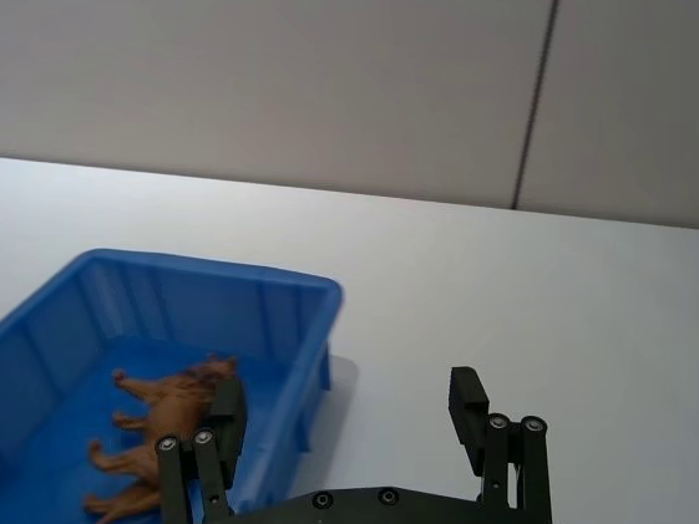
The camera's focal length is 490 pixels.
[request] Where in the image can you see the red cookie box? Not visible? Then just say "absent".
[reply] absent
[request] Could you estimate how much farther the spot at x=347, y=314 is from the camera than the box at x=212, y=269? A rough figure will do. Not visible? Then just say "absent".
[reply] 7 cm.
